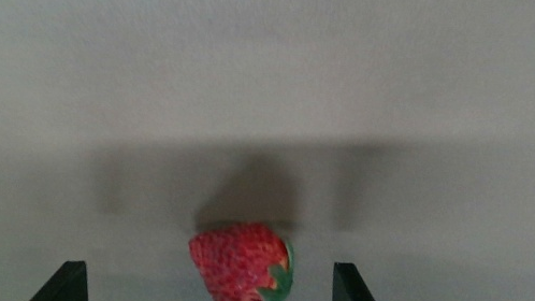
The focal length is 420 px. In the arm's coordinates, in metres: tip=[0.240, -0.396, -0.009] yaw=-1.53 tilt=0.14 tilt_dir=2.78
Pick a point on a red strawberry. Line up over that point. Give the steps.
Red strawberry: pixel (245, 262)
Where the gripper would land: (211, 271)
Offset right in the image ≈ 0.015 m
Offset up in the image ≈ 0.018 m
Image right, in the arm's axes = (cos(yaw), sin(yaw)) = (cos(-1.53), sin(-1.53)) = (0.041, -0.999)
Image up, in the arm's axes = (-sin(yaw), cos(yaw)) = (0.999, 0.041)
Move = offset right × image right + offset up × image up = 0.015 × (0.041, -0.999) + 0.018 × (0.999, 0.041) = (0.019, -0.014) m
Goal = tip + move = (0.240, -0.396) + (0.019, -0.014) = (0.259, -0.410) m
Distance to move = √(0.019² + (-0.014)²) = 0.024 m
Lined up to begin with (within 0.02 m)? 0.024 ≥ 0.02, so no
